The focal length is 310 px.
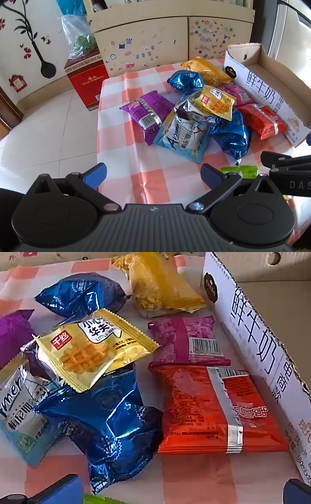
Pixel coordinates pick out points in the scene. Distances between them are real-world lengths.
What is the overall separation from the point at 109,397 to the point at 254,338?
0.441 ft

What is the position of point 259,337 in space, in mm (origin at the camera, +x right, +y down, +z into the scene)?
(87, -35, 251)

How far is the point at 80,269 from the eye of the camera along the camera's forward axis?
16.79 inches

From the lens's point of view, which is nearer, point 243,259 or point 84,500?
point 84,500

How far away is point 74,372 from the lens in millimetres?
219

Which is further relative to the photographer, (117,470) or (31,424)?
(31,424)

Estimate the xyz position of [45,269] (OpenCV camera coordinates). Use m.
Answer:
(-0.167, -0.166, 0.434)

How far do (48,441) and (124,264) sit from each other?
241 mm

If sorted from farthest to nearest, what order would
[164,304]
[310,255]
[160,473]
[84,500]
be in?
[310,255], [164,304], [160,473], [84,500]

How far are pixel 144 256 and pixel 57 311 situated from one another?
0.126 metres

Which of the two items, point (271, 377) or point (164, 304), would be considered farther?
point (164, 304)

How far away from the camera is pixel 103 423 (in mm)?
199

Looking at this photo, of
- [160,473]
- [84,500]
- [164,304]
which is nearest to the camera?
[84,500]

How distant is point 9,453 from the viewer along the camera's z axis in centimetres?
24.0

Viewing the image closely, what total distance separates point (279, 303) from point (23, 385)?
300mm

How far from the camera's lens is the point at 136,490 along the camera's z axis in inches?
8.78

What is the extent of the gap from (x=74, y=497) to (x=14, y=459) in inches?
6.04

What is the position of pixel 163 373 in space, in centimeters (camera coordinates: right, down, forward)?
(0.6, -0.4, 25.0)

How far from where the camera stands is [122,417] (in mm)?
210

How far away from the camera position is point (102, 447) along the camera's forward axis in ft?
0.660

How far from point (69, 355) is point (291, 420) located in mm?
176

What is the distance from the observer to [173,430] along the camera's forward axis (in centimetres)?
20.2

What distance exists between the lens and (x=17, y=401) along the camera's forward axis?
253 mm
